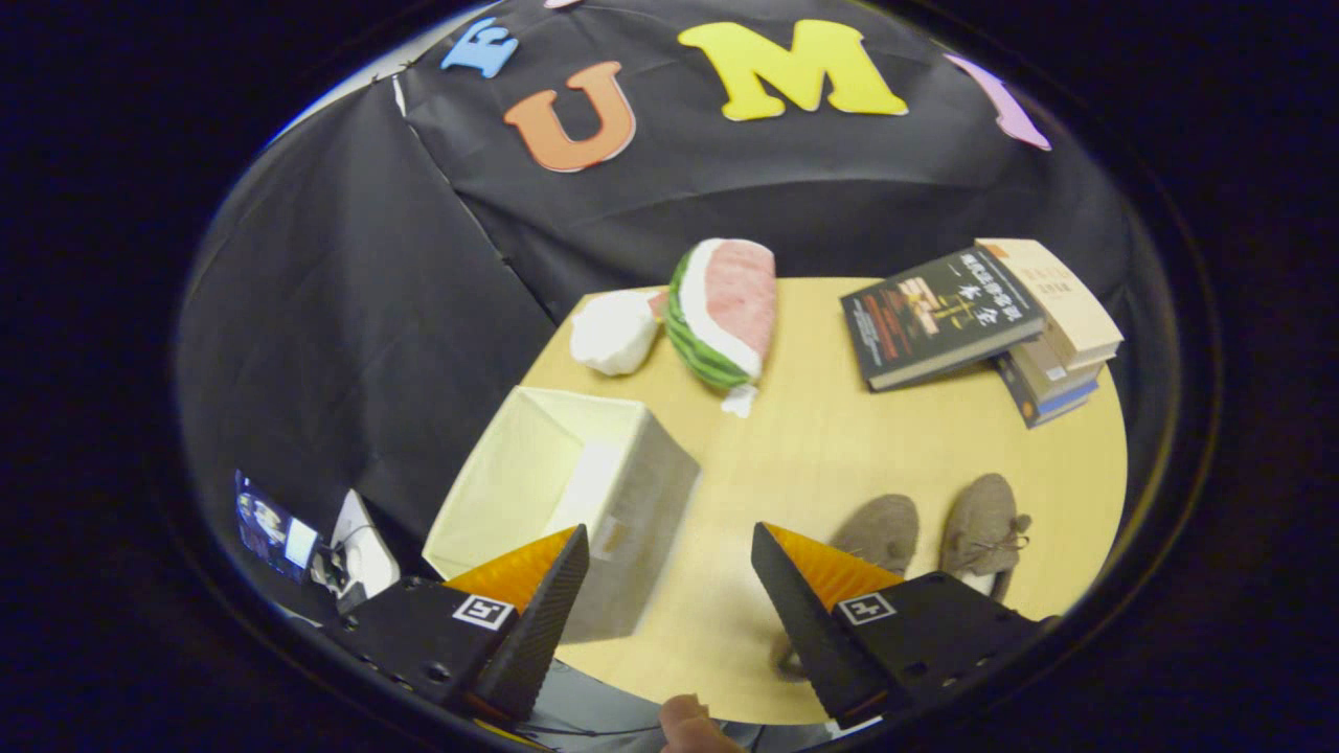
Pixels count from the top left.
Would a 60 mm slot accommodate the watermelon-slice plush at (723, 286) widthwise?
no
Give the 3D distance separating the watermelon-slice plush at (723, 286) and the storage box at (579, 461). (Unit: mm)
345 mm
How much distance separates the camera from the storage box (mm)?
460 mm
